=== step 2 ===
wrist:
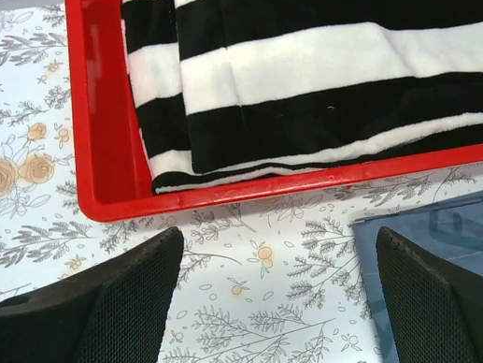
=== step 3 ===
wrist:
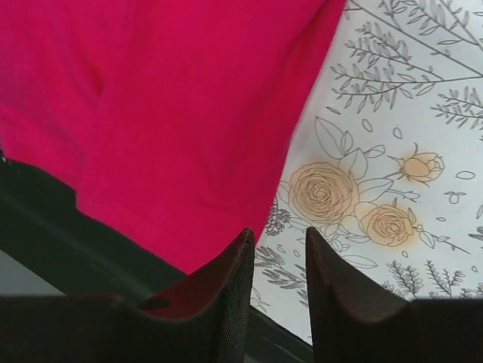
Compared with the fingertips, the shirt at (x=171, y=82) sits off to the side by six centimetres to the left.
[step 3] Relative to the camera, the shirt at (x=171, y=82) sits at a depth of twenty centimetres.
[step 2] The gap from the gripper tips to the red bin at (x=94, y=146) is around twenty centimetres.
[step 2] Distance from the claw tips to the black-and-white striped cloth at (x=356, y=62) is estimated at twenty-four centimetres.
